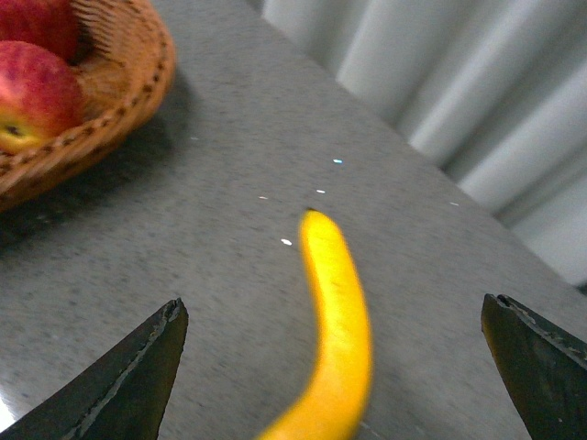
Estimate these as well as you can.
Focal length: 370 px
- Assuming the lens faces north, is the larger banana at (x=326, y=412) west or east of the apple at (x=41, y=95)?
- east
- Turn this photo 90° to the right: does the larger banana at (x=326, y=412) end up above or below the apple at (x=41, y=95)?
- below
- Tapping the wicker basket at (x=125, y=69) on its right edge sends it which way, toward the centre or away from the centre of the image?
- away from the centre
